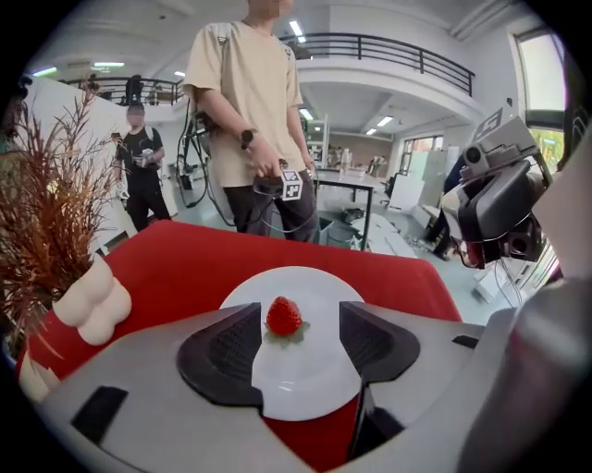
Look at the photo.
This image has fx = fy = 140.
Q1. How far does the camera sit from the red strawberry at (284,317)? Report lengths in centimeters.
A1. About 10.8 centimeters from the camera.

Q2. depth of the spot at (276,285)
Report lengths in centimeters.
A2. 15.3 centimeters from the camera.

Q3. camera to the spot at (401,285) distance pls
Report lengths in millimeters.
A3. 164 millimeters from the camera.

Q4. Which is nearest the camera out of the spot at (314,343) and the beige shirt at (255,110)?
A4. Looks like the spot at (314,343).

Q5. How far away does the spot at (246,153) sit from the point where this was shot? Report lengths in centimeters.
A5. 44.2 centimeters from the camera.

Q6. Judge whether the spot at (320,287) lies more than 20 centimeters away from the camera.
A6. no

